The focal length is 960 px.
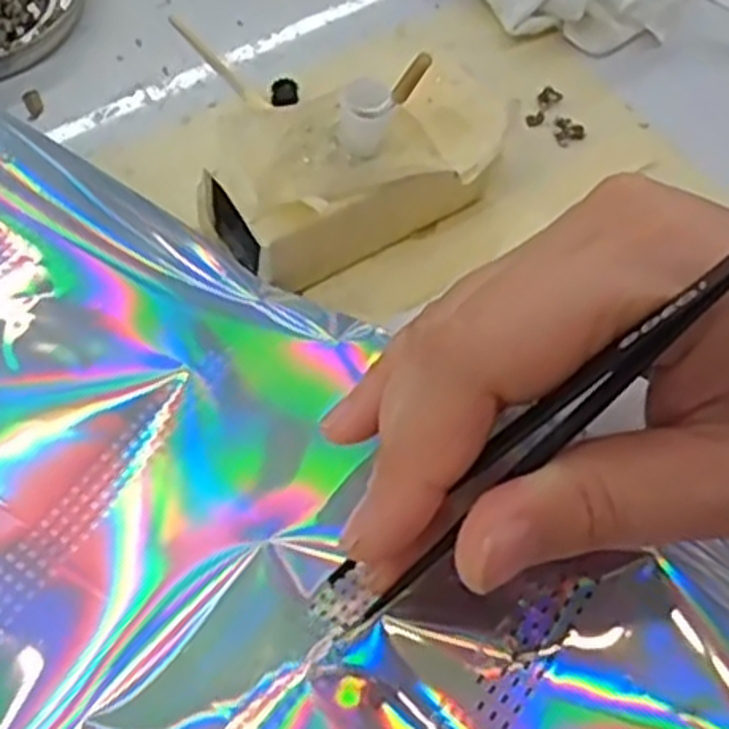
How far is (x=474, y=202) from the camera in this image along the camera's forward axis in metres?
0.284

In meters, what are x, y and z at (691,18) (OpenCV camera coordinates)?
(0.111, -0.118, 0.328)

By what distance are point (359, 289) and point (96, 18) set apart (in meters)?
0.134

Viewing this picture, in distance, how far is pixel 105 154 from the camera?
278 millimetres

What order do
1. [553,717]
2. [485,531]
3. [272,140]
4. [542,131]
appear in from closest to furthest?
[485,531] < [553,717] < [272,140] < [542,131]

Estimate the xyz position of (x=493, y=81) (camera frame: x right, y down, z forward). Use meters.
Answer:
(0.041, -0.091, 0.307)

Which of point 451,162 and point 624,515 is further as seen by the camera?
point 451,162

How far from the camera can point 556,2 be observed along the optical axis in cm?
31.0

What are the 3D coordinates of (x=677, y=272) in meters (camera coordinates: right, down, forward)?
(0.053, -0.016, 0.166)

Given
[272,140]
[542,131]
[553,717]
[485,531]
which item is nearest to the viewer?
[485,531]

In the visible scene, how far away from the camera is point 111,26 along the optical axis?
30.4cm

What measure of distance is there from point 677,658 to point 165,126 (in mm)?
199

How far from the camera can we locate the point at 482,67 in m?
0.310

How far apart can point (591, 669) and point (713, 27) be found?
226 millimetres

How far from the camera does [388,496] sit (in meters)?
0.177

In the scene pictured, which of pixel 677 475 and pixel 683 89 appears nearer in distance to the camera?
pixel 677 475

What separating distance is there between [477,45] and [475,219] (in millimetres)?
71

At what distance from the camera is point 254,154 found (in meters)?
0.237

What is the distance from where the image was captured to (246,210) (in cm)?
23.4

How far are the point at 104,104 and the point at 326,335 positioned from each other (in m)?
0.108

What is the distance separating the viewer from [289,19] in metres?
0.308

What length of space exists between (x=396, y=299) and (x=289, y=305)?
3.1cm
